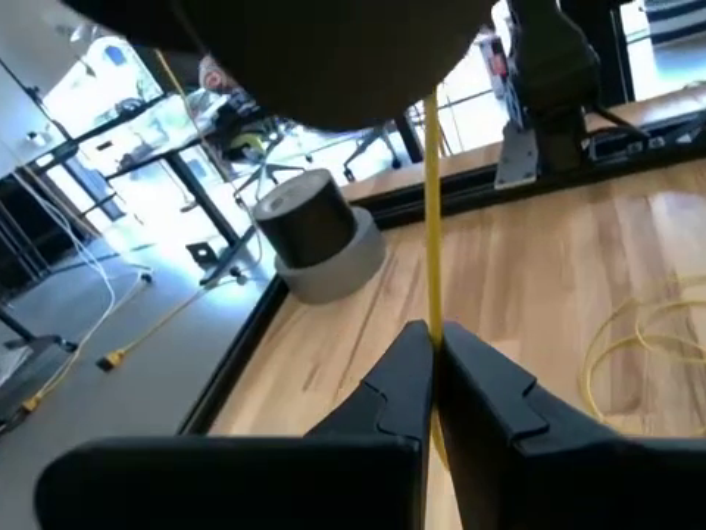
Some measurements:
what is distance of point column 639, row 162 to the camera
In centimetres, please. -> 41.9
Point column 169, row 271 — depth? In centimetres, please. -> 316.9
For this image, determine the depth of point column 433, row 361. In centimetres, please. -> 8.4
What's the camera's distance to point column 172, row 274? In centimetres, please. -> 312.2
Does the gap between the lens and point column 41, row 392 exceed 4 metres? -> no
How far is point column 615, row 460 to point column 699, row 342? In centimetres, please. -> 31.6
